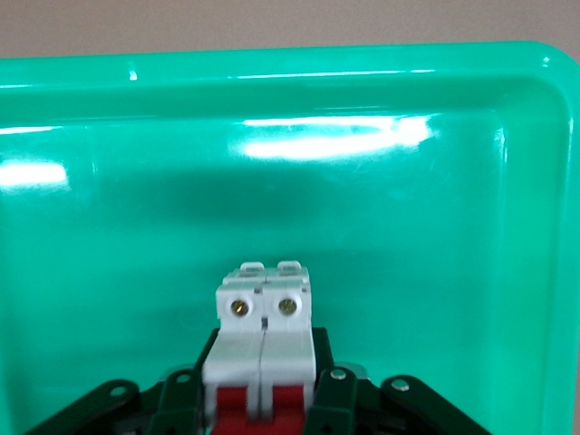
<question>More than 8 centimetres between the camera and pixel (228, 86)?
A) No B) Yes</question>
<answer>B)</answer>
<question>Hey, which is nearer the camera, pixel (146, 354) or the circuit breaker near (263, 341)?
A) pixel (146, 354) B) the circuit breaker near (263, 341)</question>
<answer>B)</answer>
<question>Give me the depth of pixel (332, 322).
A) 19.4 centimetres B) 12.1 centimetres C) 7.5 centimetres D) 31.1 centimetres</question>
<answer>A)</answer>
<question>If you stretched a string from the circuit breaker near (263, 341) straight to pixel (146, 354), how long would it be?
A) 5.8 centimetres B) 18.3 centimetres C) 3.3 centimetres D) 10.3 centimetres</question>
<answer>D)</answer>
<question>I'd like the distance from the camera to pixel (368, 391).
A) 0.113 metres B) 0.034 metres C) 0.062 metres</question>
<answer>A)</answer>
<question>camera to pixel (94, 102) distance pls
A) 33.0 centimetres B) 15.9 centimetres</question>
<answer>B)</answer>
